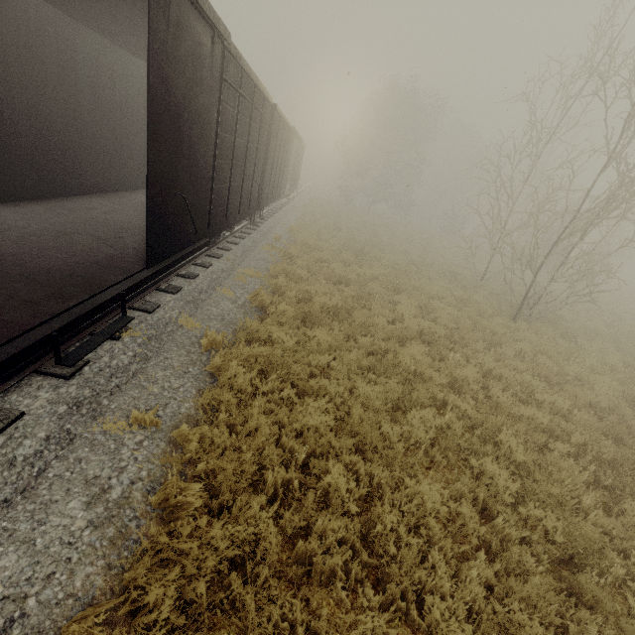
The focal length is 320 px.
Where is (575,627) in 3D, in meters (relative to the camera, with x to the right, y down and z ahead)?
(2.60, 3.12, 3.20)

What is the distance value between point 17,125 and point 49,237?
9.00ft

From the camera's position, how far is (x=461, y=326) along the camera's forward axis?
31.8ft

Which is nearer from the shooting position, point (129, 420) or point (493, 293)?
point (129, 420)

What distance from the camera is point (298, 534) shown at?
3.58 meters

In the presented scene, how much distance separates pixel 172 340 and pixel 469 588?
17.4 ft

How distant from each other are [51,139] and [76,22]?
242cm

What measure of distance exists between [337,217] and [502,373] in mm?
22378

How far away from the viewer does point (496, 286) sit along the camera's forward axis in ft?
56.2

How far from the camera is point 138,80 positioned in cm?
873

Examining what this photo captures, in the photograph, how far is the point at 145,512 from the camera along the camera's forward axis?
124 inches

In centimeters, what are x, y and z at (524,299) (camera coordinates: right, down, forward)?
(817, -72, 1254)

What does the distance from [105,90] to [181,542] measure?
31.7 feet

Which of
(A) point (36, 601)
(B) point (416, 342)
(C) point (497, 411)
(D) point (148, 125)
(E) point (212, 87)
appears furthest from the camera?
(B) point (416, 342)

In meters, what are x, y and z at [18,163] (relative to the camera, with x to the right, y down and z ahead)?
(-5.52, -2.85, 5.86)

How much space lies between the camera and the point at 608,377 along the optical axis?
9031mm

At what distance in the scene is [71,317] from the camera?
313cm

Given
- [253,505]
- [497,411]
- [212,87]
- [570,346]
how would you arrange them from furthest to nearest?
[570,346], [497,411], [212,87], [253,505]

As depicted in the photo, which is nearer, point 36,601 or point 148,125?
point 36,601

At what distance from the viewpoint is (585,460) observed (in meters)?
5.59

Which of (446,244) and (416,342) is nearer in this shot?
(416,342)

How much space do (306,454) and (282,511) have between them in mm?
992

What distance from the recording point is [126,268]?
4449 mm
